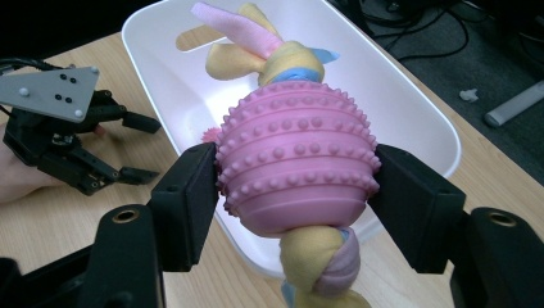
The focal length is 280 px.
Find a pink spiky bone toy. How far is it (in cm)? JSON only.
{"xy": [299, 162], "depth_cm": 7.7}
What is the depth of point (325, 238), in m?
0.076
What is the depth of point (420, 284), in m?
0.292
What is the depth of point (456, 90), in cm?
131.6
